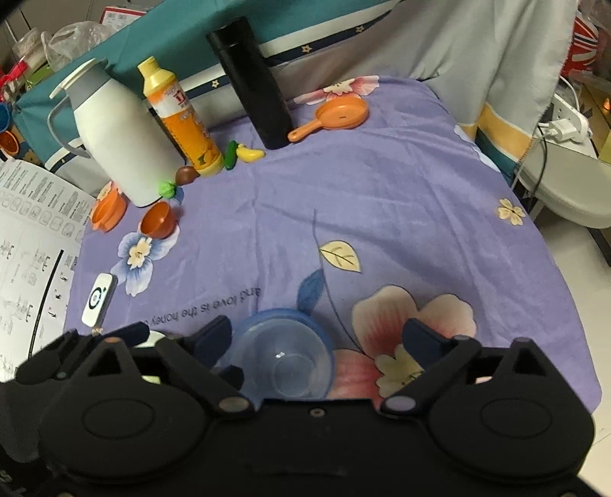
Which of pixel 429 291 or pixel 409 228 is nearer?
pixel 429 291

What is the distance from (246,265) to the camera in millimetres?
339

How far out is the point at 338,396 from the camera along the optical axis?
0.23m

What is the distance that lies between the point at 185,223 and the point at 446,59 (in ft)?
1.87

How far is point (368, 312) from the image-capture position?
0.868 ft

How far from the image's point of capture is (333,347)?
10.09 inches

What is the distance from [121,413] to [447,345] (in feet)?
0.34

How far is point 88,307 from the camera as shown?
37.3 cm

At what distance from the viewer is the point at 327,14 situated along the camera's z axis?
312 mm

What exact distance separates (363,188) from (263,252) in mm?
149

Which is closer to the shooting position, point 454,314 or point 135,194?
point 454,314

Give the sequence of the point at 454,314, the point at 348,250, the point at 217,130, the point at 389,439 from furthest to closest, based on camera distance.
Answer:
the point at 217,130
the point at 348,250
the point at 454,314
the point at 389,439

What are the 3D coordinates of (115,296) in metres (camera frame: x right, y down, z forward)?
(-0.340, 0.076, 0.387)

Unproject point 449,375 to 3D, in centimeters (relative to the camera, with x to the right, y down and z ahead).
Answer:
(3.5, 3.3, 6.4)

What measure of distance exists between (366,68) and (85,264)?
71.1cm

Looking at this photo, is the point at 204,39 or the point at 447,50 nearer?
the point at 204,39

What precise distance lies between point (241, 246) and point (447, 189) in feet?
0.89

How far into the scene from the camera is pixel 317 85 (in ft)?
1.56

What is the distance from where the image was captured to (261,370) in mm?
260

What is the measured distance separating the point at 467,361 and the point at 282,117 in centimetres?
44.2

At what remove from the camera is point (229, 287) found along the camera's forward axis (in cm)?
33.0

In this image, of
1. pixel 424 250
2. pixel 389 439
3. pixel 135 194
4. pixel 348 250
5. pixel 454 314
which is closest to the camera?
pixel 389 439

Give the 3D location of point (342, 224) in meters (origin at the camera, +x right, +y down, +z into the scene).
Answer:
(0.030, -0.032, 0.329)
